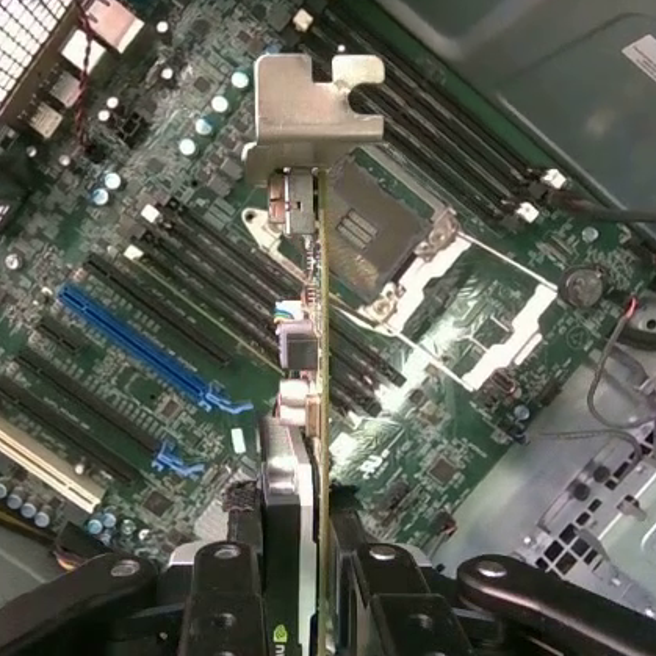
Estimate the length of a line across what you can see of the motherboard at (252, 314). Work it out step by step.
Actual size ≈ 30.4 cm
Edge pixels: (96, 534), (435, 58)
Size in the image = sqrt((435 - 96)^2 + (534 - 58)^2) = 584 px
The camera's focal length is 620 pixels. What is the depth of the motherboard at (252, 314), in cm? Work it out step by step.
Distance = focal length * actual size / size in the image = 620 * 30.4 / 584 = 32.3 cm
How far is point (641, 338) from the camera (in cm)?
34.2
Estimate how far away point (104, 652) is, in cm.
9.6
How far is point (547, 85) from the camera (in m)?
0.266
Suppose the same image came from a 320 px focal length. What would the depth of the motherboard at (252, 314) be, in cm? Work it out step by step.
Distance = focal length * actual size / size in the image = 320 * 30.4 / 584 = 16.7 cm
